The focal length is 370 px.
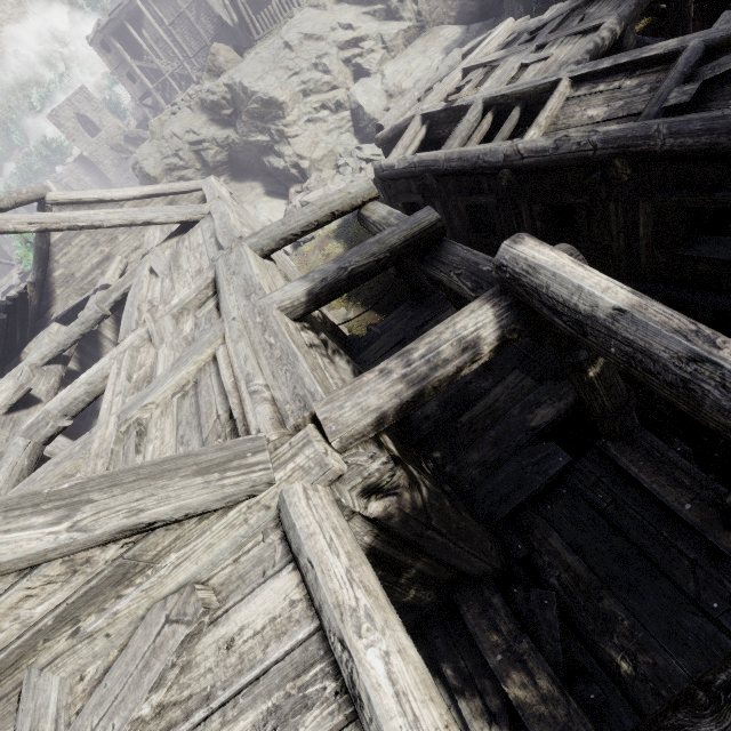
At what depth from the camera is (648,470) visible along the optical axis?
3930 mm

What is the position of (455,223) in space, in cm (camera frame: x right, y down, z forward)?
(243, -385, 991)

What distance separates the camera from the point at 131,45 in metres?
37.7

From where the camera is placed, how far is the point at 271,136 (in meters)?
19.2

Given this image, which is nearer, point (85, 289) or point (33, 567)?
point (33, 567)

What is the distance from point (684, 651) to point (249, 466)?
13.7 feet

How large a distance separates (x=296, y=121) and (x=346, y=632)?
71.4 feet

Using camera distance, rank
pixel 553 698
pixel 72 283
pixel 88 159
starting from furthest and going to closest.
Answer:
pixel 88 159, pixel 72 283, pixel 553 698

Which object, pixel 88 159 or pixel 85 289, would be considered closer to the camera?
pixel 85 289

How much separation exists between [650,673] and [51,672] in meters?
4.88

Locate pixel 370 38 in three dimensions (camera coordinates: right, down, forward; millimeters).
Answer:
(261, -16619, 18562)

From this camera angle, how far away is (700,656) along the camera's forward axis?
3.21 m

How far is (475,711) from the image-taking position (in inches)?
142

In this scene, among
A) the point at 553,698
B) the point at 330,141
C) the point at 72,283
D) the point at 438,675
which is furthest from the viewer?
the point at 330,141

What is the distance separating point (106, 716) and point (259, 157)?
75.4 feet

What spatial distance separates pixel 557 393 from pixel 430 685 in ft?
13.6

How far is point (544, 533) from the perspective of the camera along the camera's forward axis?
430 centimetres

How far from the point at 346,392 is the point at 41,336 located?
12388 millimetres

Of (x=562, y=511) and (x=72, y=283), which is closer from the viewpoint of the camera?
(x=562, y=511)

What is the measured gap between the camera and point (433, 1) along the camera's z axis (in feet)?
65.9

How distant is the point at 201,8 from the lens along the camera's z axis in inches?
1406

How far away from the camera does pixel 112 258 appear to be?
43.5 ft

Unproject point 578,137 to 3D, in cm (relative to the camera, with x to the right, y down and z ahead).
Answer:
(367, -392, 629)
